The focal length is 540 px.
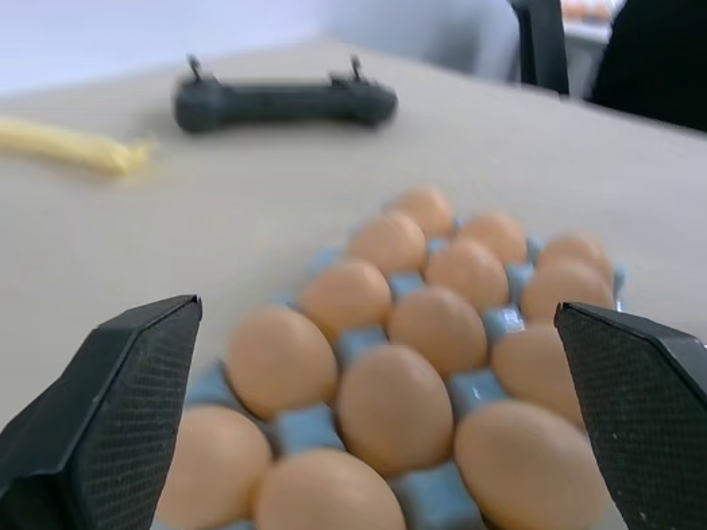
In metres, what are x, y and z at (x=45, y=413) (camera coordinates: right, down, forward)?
(-0.036, 0.017, 0.060)

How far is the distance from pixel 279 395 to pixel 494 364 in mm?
83

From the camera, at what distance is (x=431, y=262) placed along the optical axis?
259mm

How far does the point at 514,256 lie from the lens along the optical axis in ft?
0.93

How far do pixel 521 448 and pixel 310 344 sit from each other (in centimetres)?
7.9

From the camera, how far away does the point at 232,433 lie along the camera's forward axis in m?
0.16

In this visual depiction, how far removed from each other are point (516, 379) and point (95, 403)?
0.532 ft

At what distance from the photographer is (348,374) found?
0.19 meters

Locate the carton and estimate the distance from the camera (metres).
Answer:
(308,430), 0.172 metres

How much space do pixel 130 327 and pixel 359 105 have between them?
0.47 meters

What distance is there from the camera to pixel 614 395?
83mm

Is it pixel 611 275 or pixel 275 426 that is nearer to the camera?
pixel 275 426

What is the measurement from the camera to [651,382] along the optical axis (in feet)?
0.24

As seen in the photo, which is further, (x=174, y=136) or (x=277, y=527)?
(x=174, y=136)

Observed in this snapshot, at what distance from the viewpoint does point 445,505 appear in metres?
0.15

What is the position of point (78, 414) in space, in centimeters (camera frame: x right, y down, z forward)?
(-3.1, 1.7, 5.9)

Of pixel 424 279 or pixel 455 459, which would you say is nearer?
pixel 455 459

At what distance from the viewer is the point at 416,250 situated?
0.26 metres
